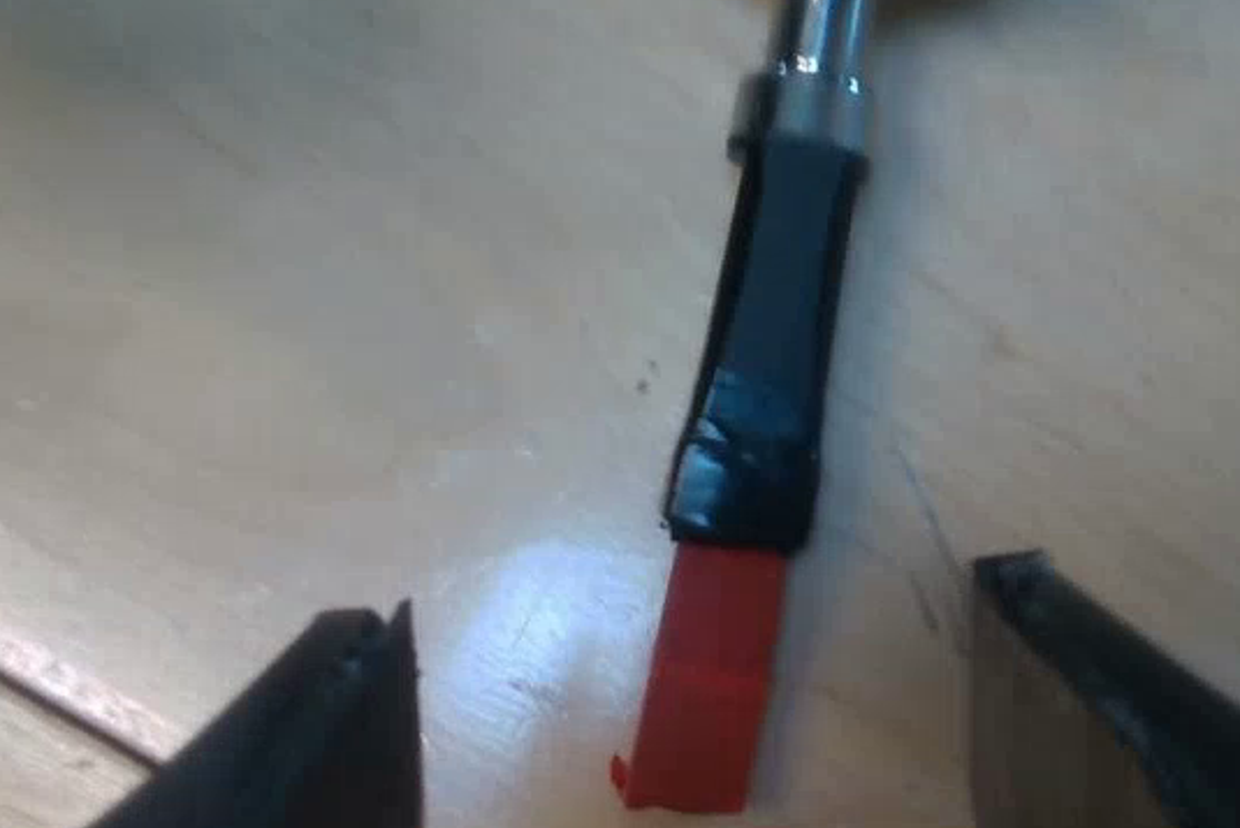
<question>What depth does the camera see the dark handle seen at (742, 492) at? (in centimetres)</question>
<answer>24.4 centimetres.</answer>
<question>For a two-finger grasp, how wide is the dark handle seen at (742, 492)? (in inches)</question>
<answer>0.8 inches.</answer>
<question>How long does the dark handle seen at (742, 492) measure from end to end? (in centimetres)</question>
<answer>7.1 centimetres.</answer>
